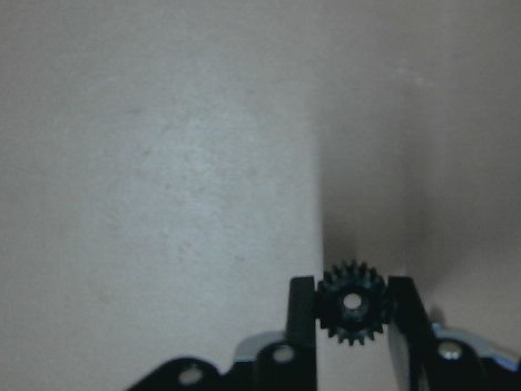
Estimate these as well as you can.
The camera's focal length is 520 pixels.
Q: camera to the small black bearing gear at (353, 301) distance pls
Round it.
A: 15 centimeters.
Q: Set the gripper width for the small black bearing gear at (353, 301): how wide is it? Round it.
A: 2 centimeters.
